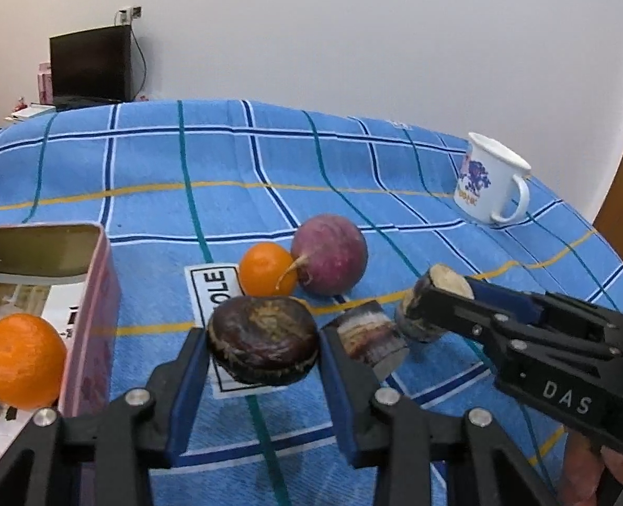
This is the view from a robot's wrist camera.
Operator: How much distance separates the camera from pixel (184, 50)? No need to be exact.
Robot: Somewhere near 125cm.
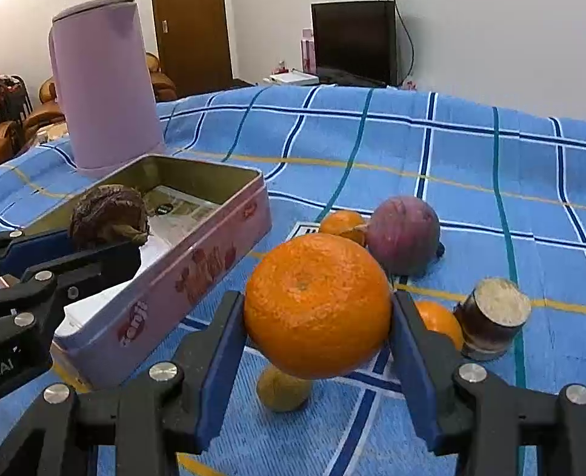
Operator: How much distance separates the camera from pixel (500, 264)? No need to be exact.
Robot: Somewhere near 24cm.
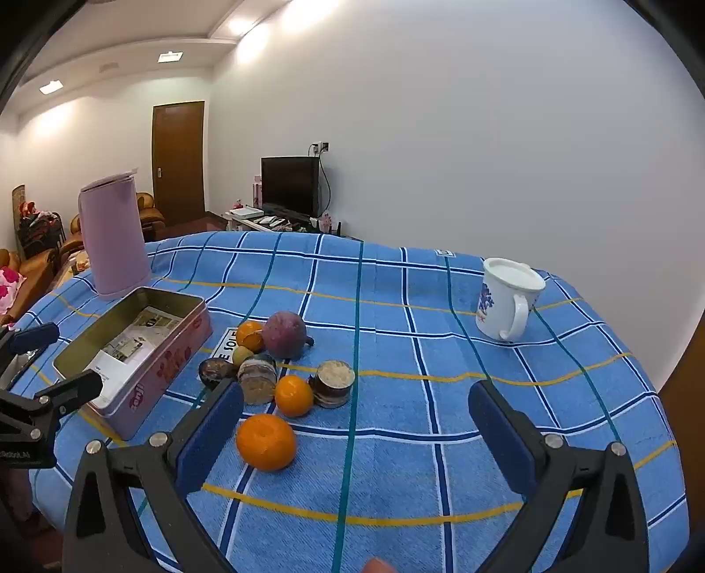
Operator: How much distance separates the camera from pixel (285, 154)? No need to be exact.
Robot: Somewhere near 204cm.
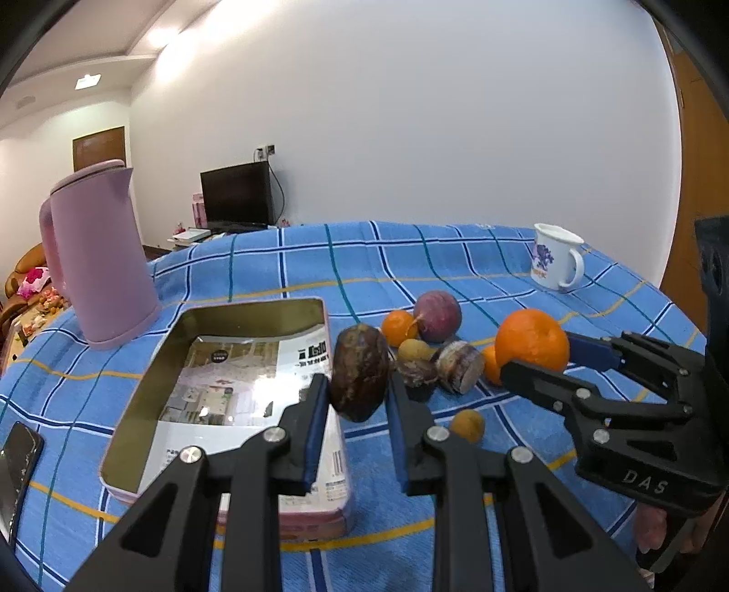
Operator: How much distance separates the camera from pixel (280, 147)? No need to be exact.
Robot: Somewhere near 156cm.
